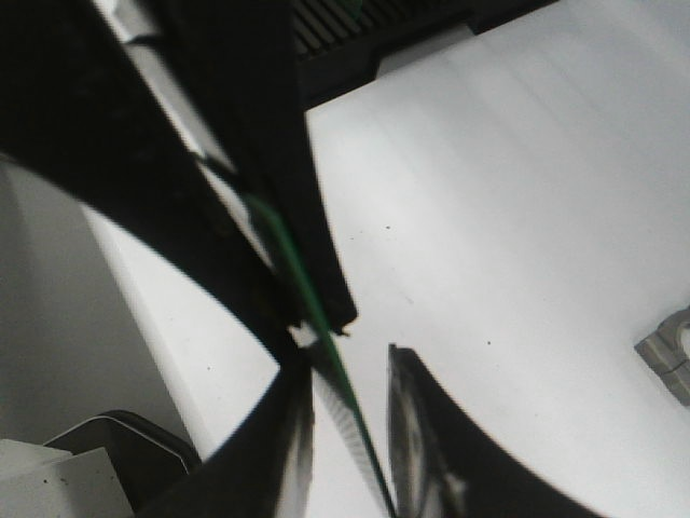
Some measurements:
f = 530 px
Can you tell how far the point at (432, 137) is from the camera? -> approximately 32.9 cm
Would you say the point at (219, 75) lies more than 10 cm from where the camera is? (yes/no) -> no
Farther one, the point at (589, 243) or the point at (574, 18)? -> the point at (574, 18)
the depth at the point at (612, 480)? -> approximately 24.8 cm
